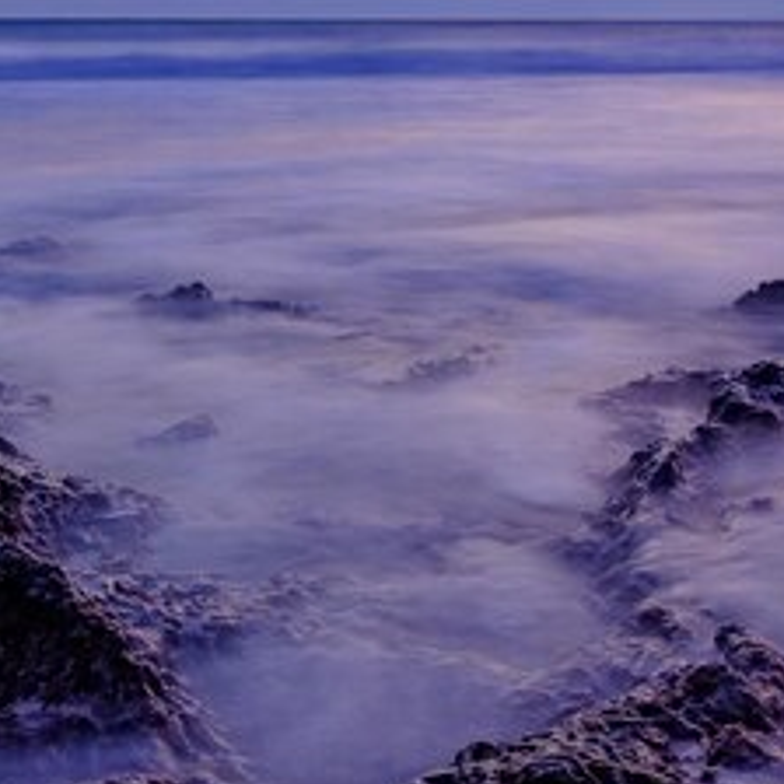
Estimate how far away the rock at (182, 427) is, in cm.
652.0
